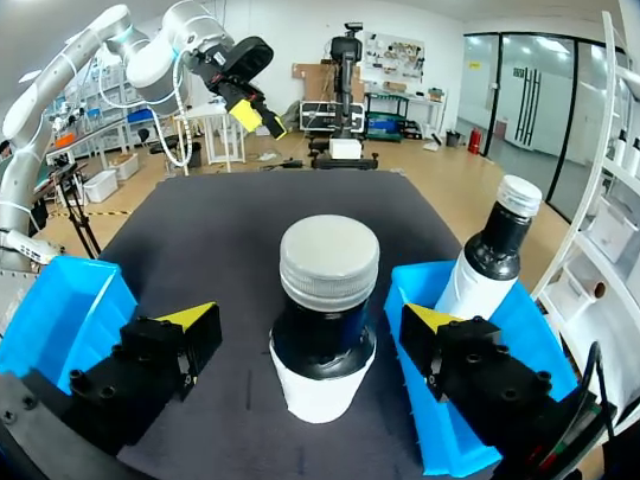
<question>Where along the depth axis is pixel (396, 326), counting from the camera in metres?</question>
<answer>0.259 m</answer>
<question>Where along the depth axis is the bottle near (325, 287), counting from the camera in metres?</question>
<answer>0.089 m</answer>
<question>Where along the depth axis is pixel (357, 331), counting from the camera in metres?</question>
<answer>0.113 m</answer>
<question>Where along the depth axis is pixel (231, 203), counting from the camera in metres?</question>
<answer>0.502 m</answer>
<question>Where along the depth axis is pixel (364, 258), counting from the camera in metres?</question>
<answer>0.091 m</answer>
